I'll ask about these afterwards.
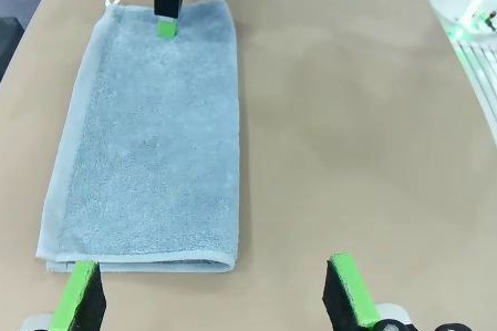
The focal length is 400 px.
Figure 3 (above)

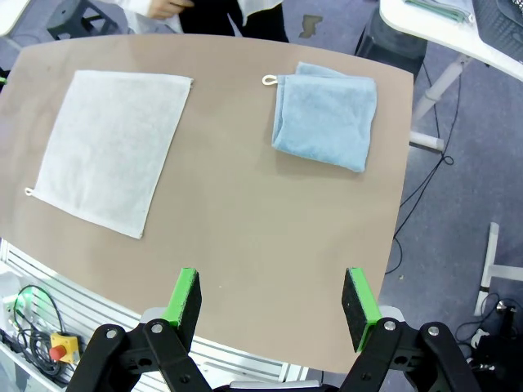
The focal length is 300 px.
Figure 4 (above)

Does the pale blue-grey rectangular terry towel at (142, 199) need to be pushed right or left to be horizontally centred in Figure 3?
Right
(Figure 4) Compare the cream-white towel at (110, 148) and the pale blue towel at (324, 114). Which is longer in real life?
The cream-white towel
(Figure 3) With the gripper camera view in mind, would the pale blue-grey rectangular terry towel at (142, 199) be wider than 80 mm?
Yes
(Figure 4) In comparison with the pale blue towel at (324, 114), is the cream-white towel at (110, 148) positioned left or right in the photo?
Left
